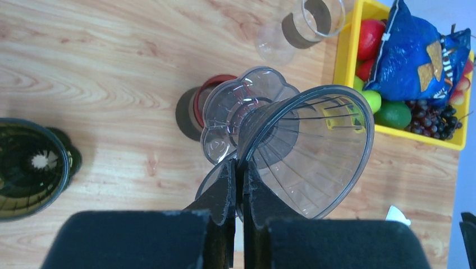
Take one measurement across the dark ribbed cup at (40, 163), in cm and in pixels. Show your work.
Physical size ~ 8.9 cm
Edges: (40, 126), (40, 210)
Apparent size = 210 - 126 = 84 px
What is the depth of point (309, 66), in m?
0.478
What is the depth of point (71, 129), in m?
0.333
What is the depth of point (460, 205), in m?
0.677
